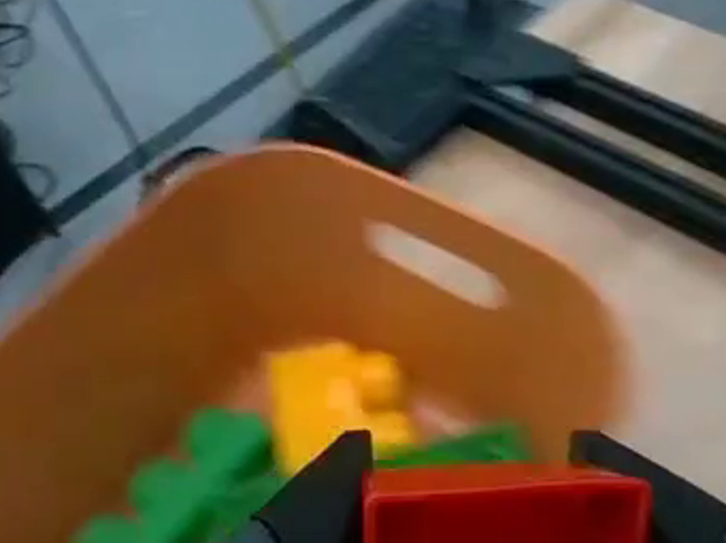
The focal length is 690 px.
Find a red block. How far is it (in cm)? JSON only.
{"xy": [503, 541], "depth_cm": 7.9}
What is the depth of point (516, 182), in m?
0.417
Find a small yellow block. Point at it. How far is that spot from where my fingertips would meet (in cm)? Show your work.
Where the fingertips would meet: at (465, 476), depth: about 11.0 cm
Small yellow block: at (337, 384), depth: about 31.1 cm
Ahead = object depth - fingertip depth = 31.1 - 11.0 = 20.1 cm
Right of the fingertips: about -3.9 cm
Down from the fingertips: about -0.6 cm
Distance = sqrt(ahead^2 + right^2 + down^2) = sqrt(20.1^2 + (-3.9)^2 + (-0.6)^2) = 20.5 cm
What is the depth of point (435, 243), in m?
0.268
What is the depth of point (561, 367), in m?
0.253
